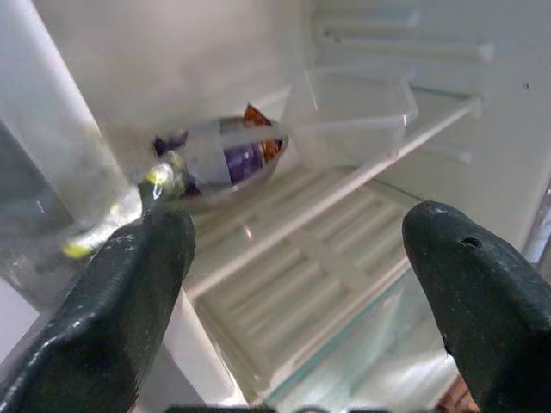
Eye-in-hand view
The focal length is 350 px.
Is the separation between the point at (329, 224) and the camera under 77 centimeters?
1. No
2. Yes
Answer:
2.
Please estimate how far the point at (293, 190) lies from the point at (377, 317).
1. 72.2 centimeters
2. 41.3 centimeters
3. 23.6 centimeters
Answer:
3.
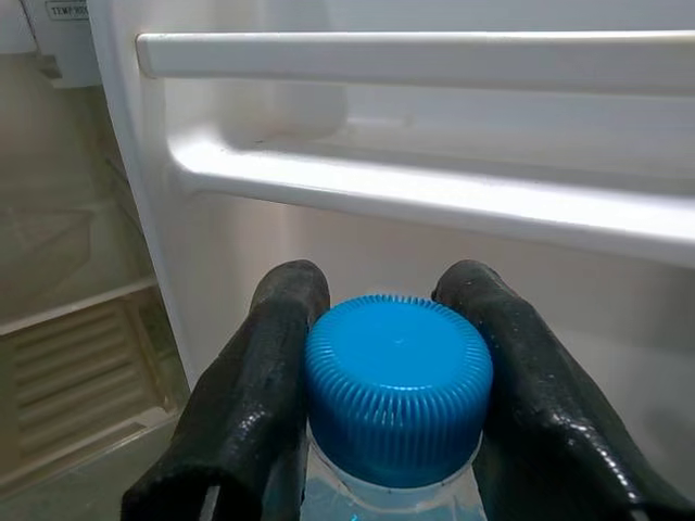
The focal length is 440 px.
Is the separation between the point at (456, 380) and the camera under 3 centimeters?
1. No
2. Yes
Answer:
1.
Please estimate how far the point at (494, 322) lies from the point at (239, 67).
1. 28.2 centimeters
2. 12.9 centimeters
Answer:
2.
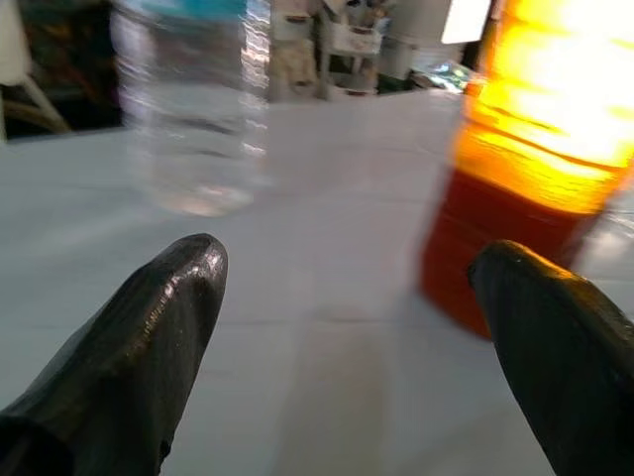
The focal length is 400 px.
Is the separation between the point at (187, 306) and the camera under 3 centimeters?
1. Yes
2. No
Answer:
2.
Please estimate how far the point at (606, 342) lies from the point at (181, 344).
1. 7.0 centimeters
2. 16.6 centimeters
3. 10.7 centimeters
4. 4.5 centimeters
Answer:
1.
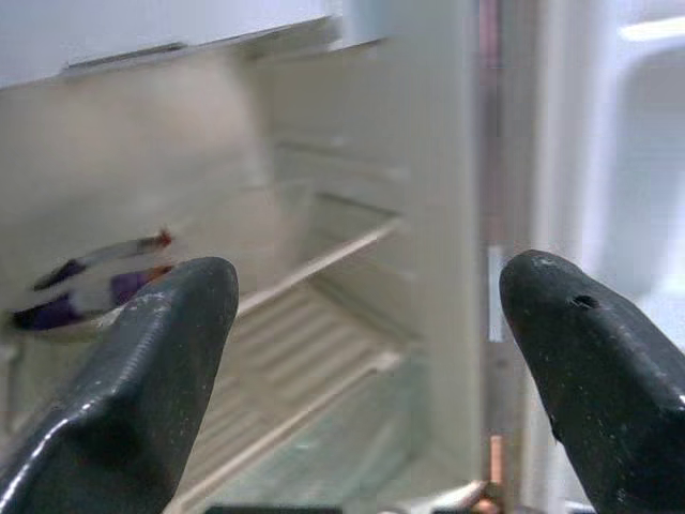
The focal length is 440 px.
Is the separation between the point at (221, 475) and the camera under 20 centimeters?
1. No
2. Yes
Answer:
1.
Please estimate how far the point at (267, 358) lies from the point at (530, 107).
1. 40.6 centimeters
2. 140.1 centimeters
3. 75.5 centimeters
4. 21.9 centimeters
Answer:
1.
